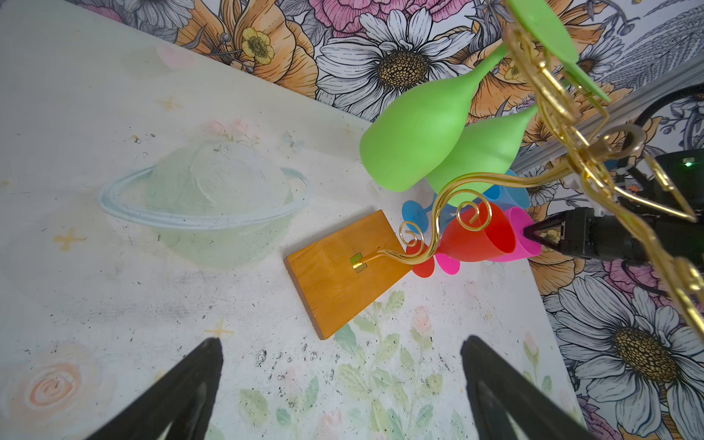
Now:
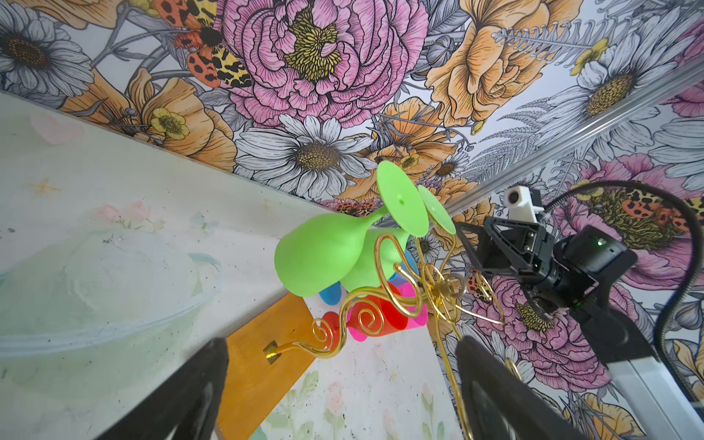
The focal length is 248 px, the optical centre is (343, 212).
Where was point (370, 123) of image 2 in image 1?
[471, 9]
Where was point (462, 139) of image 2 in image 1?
[615, 13]
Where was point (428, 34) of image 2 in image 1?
out of view
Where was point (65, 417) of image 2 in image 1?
[200, 277]
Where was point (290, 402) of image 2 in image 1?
[377, 312]
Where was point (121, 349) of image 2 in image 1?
[233, 236]
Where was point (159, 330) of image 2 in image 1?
[261, 227]
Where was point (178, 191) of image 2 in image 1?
[268, 112]
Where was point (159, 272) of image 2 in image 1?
[258, 180]
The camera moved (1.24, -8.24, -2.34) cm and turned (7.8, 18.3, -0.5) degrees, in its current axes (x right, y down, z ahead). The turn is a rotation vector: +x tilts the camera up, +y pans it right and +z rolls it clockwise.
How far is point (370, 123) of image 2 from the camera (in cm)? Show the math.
Same point in image 1: (471, 9)
Lens distortion: small, but non-square pixels can throw off triangulation
Depth by eye ≈ 54.0 cm
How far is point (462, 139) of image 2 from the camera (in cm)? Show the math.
Same point in image 1: (615, 13)
Lens distortion: small, but non-square pixels can throw off triangulation
Depth by eye ≈ 64.7 cm
